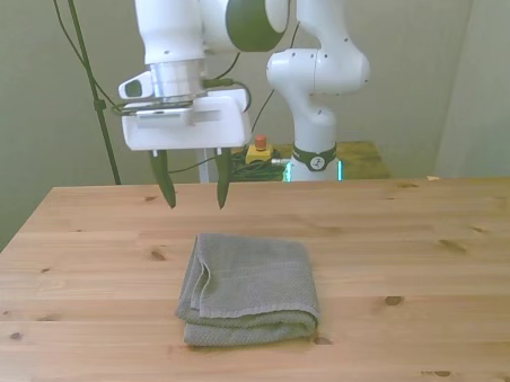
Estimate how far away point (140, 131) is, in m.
0.686
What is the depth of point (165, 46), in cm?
60.1
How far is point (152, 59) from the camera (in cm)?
61.1
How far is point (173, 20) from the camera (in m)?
0.587
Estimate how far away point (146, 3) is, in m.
0.584
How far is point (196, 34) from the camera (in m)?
0.618
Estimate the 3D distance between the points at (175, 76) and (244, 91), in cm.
9.7
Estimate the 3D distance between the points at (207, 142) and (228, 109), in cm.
6.1
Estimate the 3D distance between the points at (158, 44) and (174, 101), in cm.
7.9
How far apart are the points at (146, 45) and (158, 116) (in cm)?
10.2
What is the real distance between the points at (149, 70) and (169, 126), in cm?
8.6
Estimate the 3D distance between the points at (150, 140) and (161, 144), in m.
0.019
